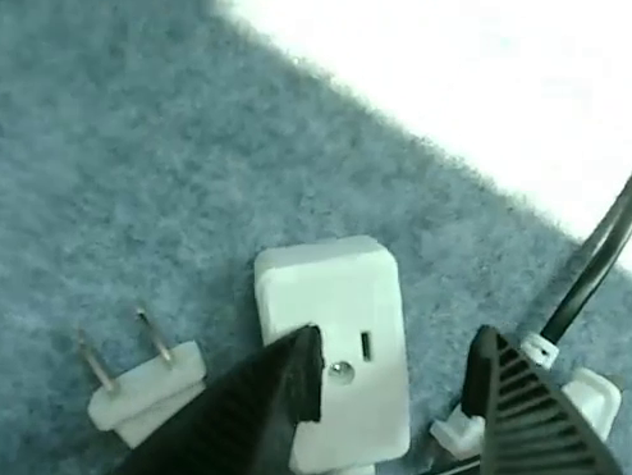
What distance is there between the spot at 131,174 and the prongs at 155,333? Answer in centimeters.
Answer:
The direct distance between the spot at 131,174 and the prongs at 155,333 works out to 3.4 cm.
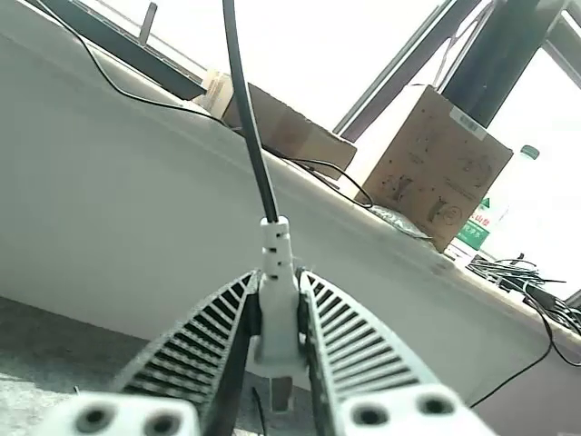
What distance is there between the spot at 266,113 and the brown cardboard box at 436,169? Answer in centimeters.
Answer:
The direct distance between the spot at 266,113 and the brown cardboard box at 436,169 works out to 29.1 cm.
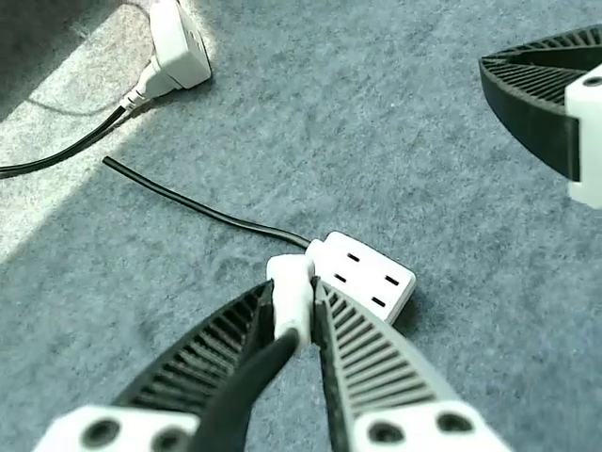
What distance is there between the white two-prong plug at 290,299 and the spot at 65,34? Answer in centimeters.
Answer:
The direct distance between the white two-prong plug at 290,299 and the spot at 65,34 works out to 29.7 cm.
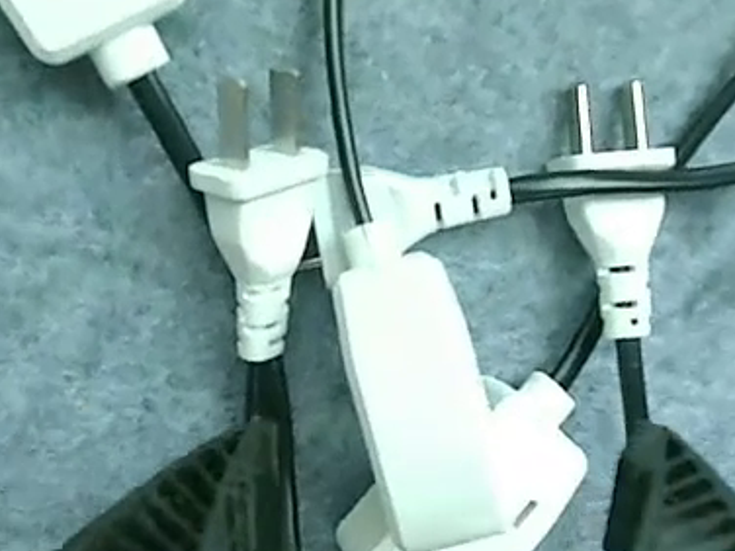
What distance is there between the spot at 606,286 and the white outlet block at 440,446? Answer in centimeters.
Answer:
The direct distance between the spot at 606,286 and the white outlet block at 440,446 works out to 6.0 cm.
